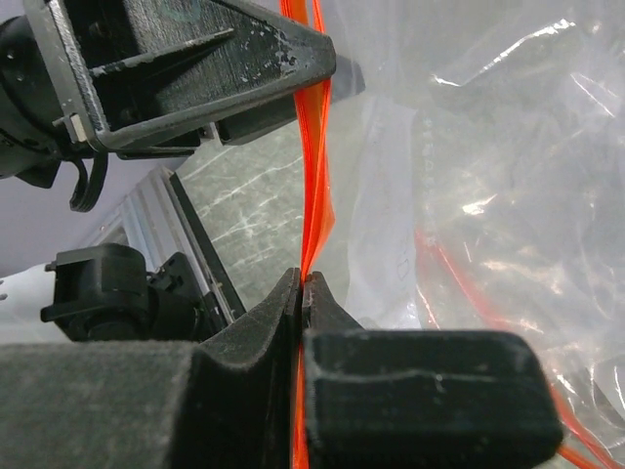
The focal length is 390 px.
The image puts the surface at x=480, y=87 at a depth of 37.1 centimetres.
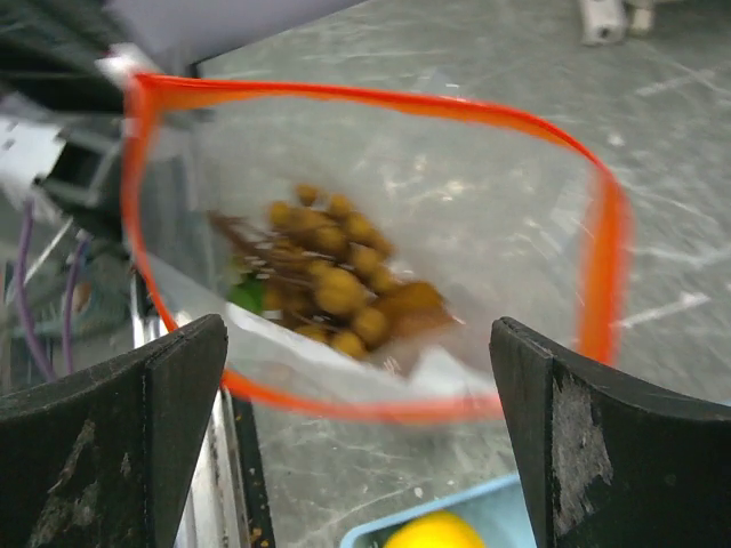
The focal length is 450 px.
The image puts the surface at x=74, y=156 at a depth of 38.6 centimetres.
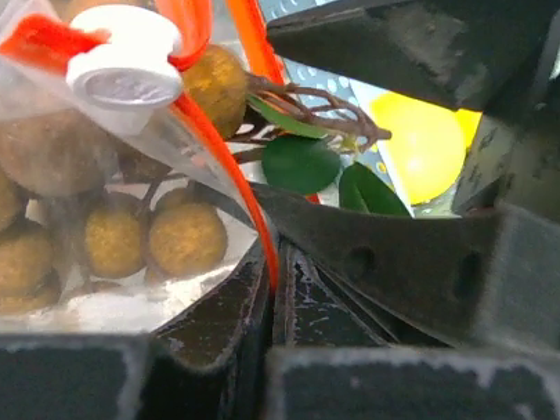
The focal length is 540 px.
The image puts the surface at x=318, y=274 at a depth of 12.5 centimetres.
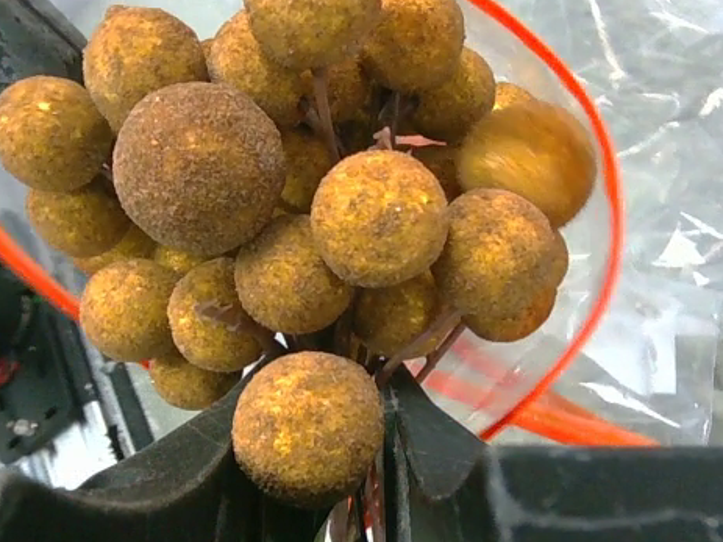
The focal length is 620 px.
The image puts the surface at x=114, y=425 at a depth of 39.0 centimetres.
